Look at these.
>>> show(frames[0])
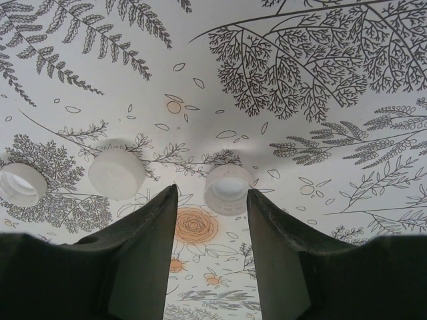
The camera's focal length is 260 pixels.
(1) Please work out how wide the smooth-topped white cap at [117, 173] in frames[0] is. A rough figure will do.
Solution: About 3 centimeters
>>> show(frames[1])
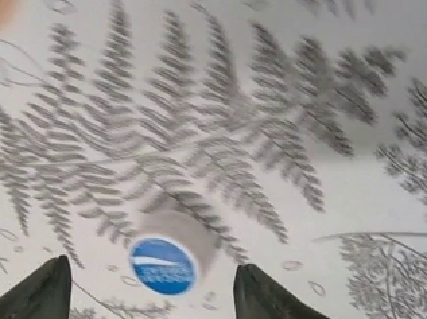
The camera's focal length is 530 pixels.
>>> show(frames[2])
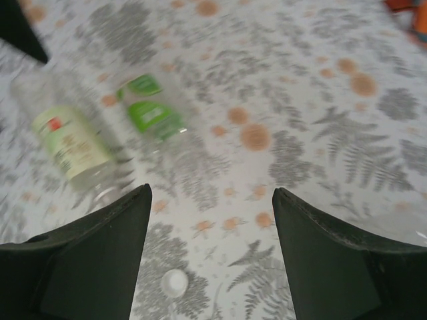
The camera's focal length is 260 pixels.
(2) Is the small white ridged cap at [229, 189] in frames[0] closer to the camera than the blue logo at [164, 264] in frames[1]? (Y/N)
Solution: Y
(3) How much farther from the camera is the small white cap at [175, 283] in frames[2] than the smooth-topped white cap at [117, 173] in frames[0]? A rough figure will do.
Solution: 16 centimeters
